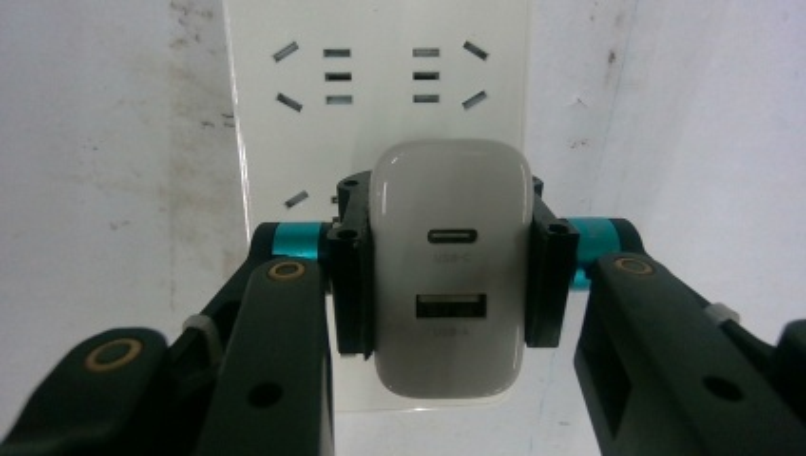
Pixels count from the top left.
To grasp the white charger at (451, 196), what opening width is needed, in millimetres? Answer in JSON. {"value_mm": 32}
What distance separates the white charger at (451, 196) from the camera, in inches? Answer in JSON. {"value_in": 3.4}
